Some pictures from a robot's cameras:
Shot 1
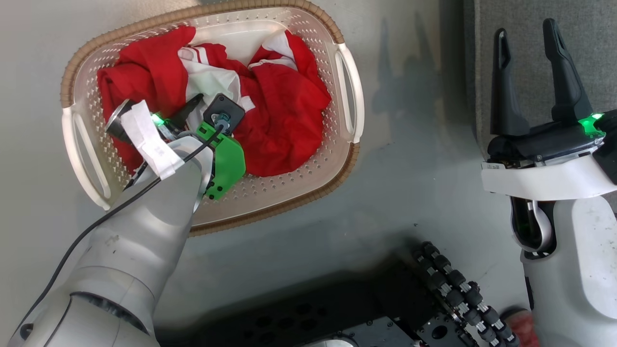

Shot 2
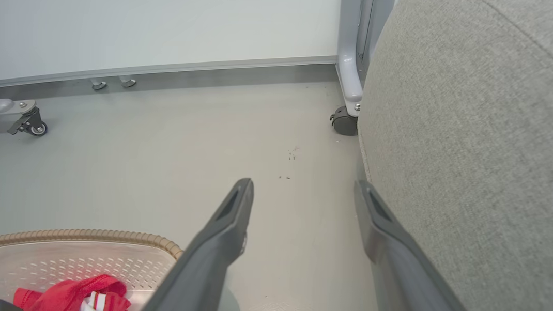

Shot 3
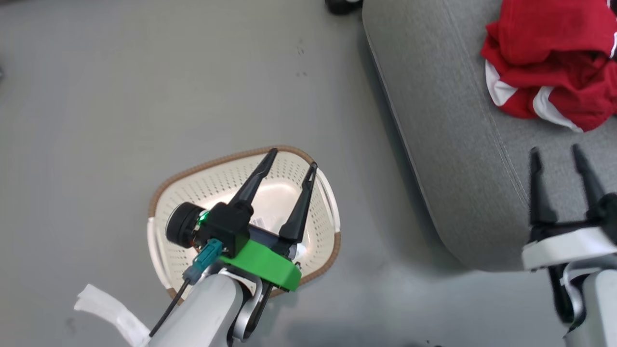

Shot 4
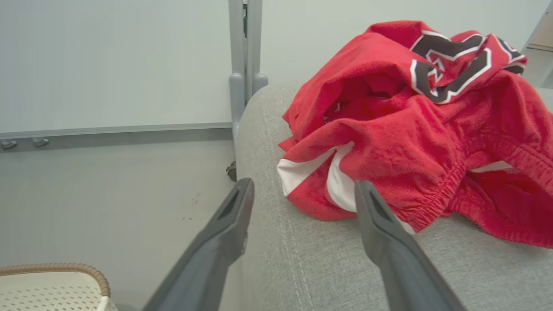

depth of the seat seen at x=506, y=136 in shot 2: 11.7cm
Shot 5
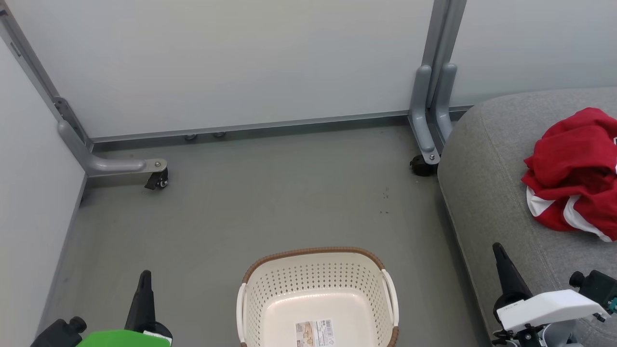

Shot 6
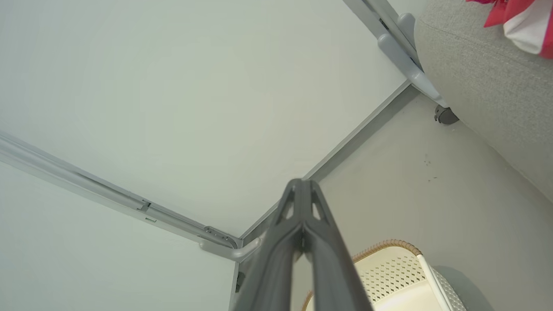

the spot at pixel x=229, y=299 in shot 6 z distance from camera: 90.3cm
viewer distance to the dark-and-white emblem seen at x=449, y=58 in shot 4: 18.2cm
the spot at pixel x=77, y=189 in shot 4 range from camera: 67.4cm
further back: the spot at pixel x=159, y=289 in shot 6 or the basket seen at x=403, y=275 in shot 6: The spot at pixel x=159, y=289 in shot 6
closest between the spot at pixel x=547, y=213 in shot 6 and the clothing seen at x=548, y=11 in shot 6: The clothing seen at x=548, y=11 in shot 6
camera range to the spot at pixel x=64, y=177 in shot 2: 53.8cm
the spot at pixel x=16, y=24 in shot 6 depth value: 66.2cm
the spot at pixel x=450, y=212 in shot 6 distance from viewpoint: 50.8cm
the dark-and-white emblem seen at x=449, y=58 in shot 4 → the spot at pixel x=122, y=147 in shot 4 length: 87.4cm
